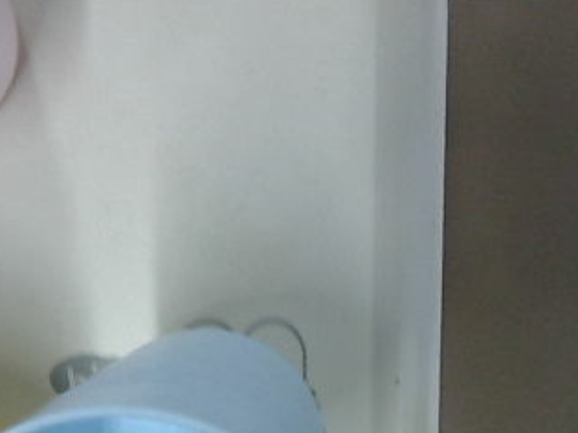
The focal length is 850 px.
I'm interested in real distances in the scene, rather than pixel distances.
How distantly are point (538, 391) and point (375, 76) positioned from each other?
107 mm

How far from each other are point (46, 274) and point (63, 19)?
0.076 meters

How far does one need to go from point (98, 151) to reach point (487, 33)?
0.394ft

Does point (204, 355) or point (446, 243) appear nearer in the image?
point (204, 355)

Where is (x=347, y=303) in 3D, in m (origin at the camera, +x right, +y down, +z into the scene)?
(0.018, 0.026, 0.255)

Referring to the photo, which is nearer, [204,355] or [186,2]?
[204,355]

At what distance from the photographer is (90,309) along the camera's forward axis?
259 mm

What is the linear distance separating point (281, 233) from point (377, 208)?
0.029 meters

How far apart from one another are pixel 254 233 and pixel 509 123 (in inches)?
3.23

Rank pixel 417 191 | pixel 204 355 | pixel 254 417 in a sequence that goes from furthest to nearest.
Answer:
pixel 417 191, pixel 204 355, pixel 254 417

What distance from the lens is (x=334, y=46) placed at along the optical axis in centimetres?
25.2

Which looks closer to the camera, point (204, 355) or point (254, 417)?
point (254, 417)

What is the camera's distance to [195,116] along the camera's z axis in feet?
0.838

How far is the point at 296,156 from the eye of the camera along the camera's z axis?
25.4cm

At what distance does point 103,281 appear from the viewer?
0.258 meters

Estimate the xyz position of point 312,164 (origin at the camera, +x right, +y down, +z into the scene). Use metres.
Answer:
(0.007, -0.015, 0.254)

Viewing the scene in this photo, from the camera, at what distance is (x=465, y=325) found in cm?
25.6

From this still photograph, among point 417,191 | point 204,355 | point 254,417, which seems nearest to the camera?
point 254,417

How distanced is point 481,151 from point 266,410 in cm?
11.9

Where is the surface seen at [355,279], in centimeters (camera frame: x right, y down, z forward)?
(2.0, 1.9, 25.4)

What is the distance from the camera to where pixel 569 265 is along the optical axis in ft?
0.832

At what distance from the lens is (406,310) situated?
0.829ft

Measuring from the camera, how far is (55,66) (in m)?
0.256
